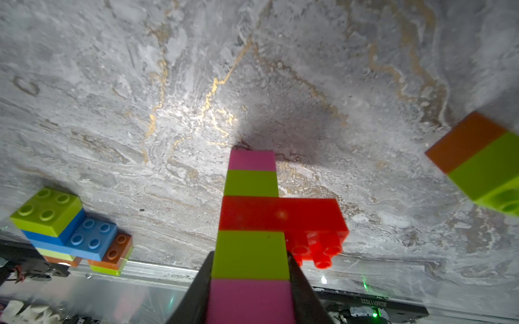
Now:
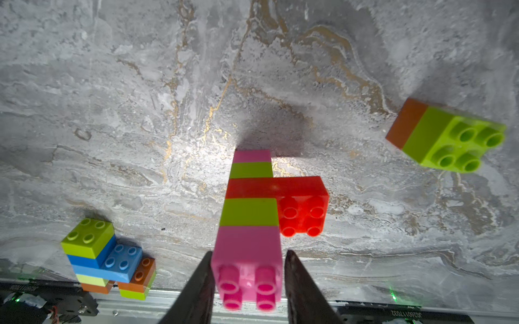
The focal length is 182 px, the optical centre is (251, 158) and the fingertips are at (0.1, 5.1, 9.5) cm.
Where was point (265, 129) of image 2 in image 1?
[283, 119]
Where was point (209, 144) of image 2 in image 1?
[206, 126]
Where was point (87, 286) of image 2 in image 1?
[50, 258]
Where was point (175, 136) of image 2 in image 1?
[162, 109]
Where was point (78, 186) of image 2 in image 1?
[29, 151]
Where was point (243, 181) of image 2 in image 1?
[242, 201]
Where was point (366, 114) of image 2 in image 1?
[414, 122]
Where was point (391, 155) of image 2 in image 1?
[422, 172]
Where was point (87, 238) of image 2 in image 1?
[45, 214]
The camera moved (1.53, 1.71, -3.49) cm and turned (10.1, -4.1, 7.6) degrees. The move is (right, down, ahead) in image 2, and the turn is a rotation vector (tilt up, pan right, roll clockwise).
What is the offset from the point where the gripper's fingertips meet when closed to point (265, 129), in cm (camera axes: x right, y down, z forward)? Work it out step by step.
Match in image 1: (283, 119)
Lens distortion: small
Corrected for the turn = (283, 119) rotated by (-10.1, 4.1, -7.6) degrees = (292, 147)
Shift in x = 292 - 265 = 27 px
Pixels from centre = 292 - 251 = 41 px
Depth = (focal length · move right - pixels from centre · move ahead) / shift = (182 · 1.53 - 41 · (-3.49)) / 27 = (278.46 - (-143.09)) / 27 = 421.55 / 27 = 15.6 cm
Right of the camera = (x - centre x) · depth / focal length = (265 - 251) · 15.6 / 182 = 1.2 cm
Down from the camera = (y - centre y) · depth / focal length = (129 - 158) · 15.6 / 182 = -2.5 cm
Offset = (right, down, depth) - fingertips = (1.2, -2.5, 15.6) - (0.1, 5.1, 9.5) = (1.1, -7.6, 6.1) cm
Would the fingertips close on that exact spot? no
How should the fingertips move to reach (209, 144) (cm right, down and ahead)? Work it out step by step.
Match in image 1: (206, 126)
Lens distortion: small
Corrected for the turn = (206, 126) rotated by (-10.1, 4.1, -7.6) degrees = (218, 164)
Shift in y = 164 - 144 = 20 px
Pixels from centre = 164 - 158 = 6 px
Depth = (focal length · move down - pixels from centre · move ahead) / shift = (182 · 1.71 - 6 · (-3.49)) / 20 = (311.22 - (-20.94)) / 20 = 332.16 / 20 = 16.6 cm
Right of the camera = (x - centre x) · depth / focal length = (209 - 251) · 16.6 / 182 = -3.8 cm
Down from the camera = (y - centre y) · depth / focal length = (144 - 158) · 16.6 / 182 = -1.3 cm
Offset = (right, down, depth) - fingertips = (-3.8, -1.3, 16.6) - (0.1, 5.1, 9.5) = (-3.9, -6.4, 7.1) cm
Would the fingertips close on that exact spot? no
